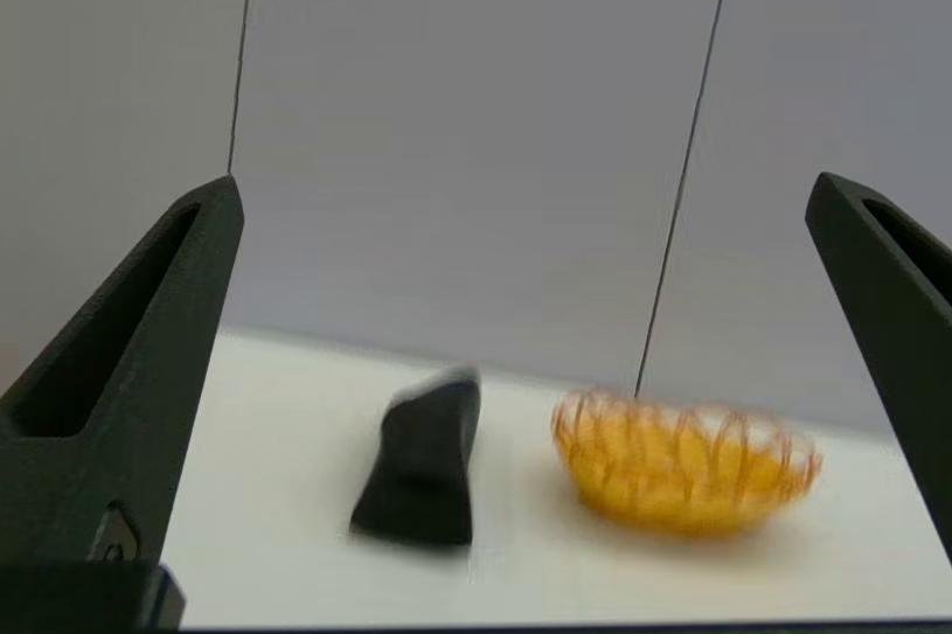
The real-world length of the basket comes to approximately 166 millimetres.
Between the case and the basket, the lens is nearest to the case.
The basket seen at x=685, y=461 and the case seen at x=424, y=474 sit about 208 millimetres from each other.
